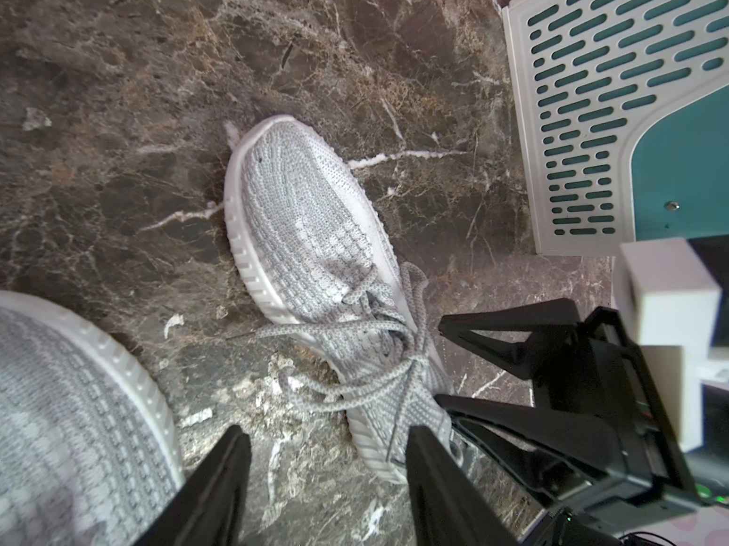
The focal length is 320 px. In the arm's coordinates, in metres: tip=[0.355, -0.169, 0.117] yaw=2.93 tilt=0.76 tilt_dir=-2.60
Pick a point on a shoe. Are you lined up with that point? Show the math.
Shoe: at (327, 283)
Going straight down, the gripper lands at: (225, 361)
Error right in the image ~ 0.042 m
Error up in the image ~ 0.042 m
Image right, in the arm's axes = (cos(yaw), sin(yaw)) = (cos(2.93), sin(2.93)) = (-0.978, 0.210)
Image up, in the arm's axes = (-sin(yaw), cos(yaw)) = (-0.210, -0.978)
Move = error right * image right + error up * image up = 0.042 * (-0.978, 0.210) + 0.042 * (-0.210, -0.978) = (-0.050, -0.032) m
Goal = tip + move = (0.355, -0.169) + (-0.050, -0.032) = (0.305, -0.201) m
Distance to move = sqrt((-0.050)**2 + (-0.032)**2) = 0.059 m
Lined up (within 0.02 m)? 0.059 >= 0.02, so no
